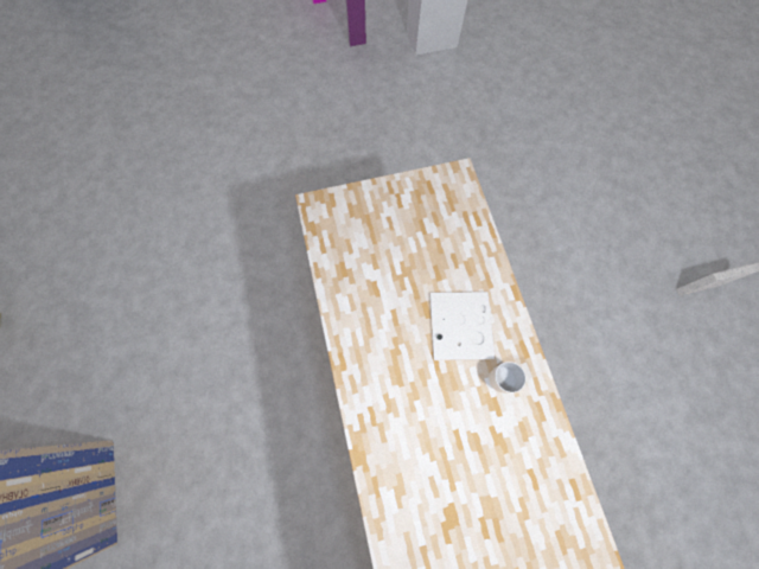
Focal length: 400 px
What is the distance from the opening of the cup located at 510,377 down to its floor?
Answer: 6.7 centimeters
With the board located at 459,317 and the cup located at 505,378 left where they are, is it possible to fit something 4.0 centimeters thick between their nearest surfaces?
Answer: No
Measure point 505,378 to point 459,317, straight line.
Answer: 20.1 centimeters
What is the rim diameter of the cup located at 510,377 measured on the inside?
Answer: 7.3 centimeters
